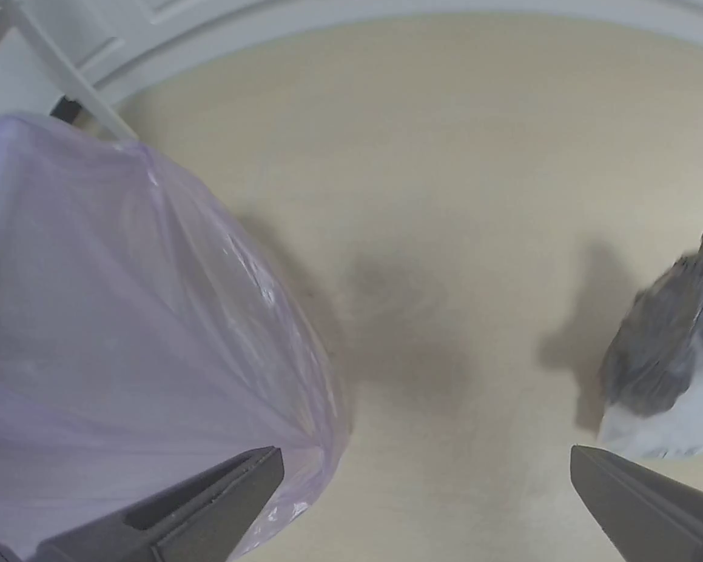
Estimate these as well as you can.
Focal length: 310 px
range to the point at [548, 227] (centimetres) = 24.8
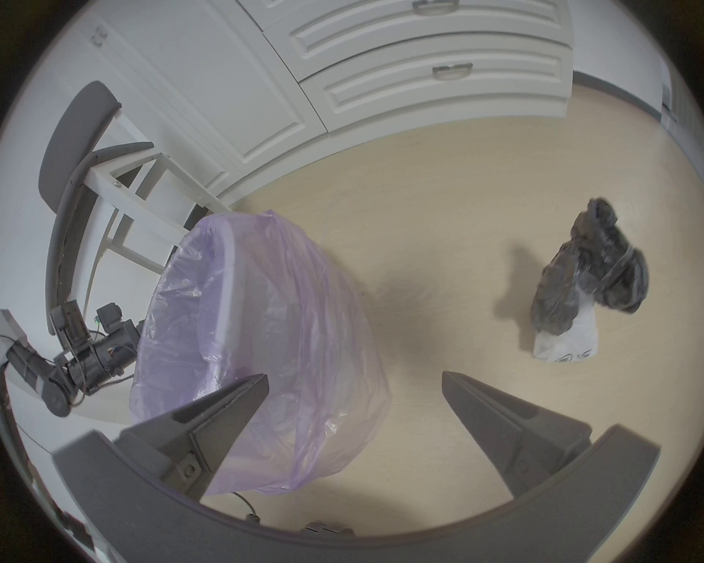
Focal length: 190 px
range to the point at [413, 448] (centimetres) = 20.1
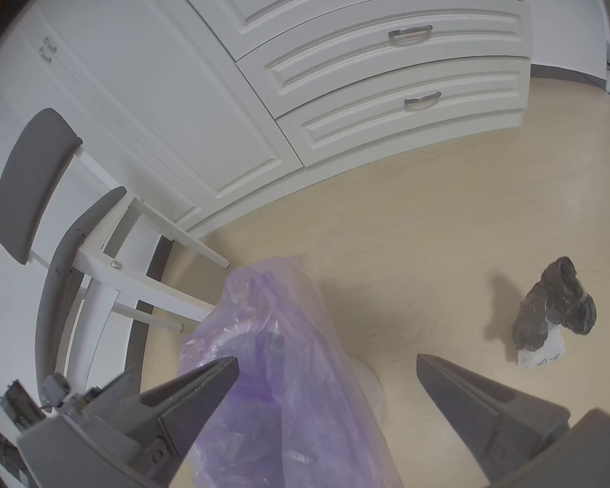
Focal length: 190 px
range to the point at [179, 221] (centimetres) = 81.9
